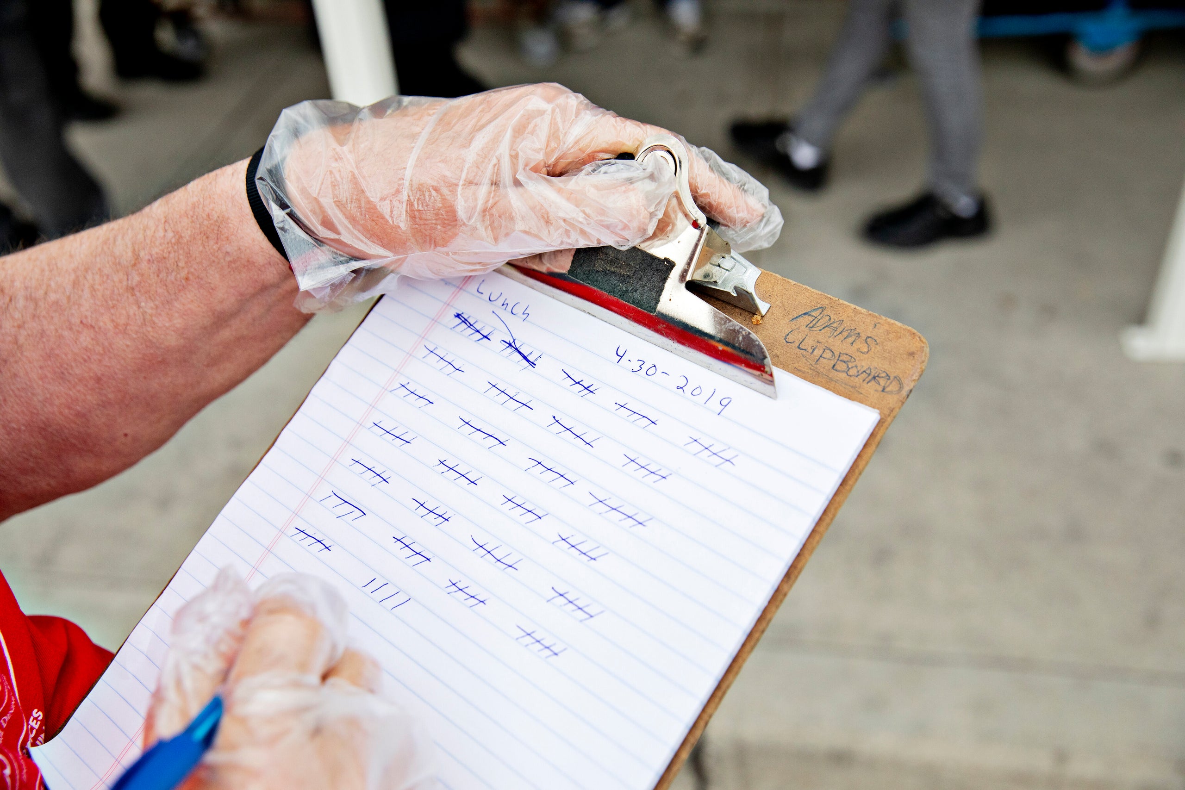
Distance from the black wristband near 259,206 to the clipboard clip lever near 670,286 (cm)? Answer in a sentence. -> I get 19.0 cm.
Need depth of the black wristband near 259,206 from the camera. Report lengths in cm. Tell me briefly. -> Around 43.2 cm.
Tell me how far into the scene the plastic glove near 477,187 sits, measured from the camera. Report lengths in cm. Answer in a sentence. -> It's roughly 40.6 cm from the lens.
